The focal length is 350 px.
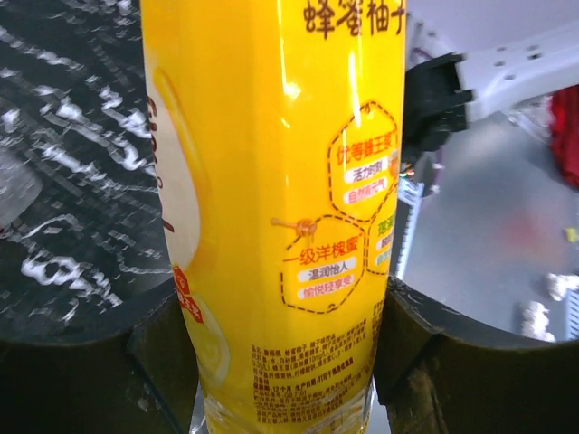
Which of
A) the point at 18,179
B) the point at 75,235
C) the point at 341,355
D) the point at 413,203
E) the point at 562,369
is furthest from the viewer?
the point at 413,203

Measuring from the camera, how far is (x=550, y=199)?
65.7cm

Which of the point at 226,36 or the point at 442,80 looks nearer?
the point at 226,36

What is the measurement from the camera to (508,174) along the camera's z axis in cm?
62.4

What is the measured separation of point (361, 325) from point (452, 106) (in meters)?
0.35

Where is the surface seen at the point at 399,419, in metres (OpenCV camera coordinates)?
(0.030, 0.055, 0.097)

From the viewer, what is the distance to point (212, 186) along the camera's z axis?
0.215ft

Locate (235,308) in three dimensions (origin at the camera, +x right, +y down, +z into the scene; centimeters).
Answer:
(-1.2, 1.9, 7.6)

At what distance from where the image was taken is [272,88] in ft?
0.18

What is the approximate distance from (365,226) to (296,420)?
56 mm

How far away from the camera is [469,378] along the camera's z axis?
61 mm

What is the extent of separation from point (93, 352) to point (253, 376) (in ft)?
0.13

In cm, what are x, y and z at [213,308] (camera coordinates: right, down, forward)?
(-1.8, 2.0, 8.1)

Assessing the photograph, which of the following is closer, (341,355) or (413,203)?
(341,355)

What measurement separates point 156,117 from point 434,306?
0.08m

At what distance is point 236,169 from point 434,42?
0.72 meters

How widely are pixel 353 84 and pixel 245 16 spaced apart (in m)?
0.02

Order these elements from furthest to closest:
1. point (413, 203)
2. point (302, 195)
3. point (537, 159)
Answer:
point (537, 159) → point (413, 203) → point (302, 195)

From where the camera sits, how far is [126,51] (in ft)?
1.29

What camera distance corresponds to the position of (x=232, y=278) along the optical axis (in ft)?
0.24

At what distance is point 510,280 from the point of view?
546 mm

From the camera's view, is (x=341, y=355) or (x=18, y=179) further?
(x=18, y=179)

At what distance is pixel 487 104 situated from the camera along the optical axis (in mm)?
368
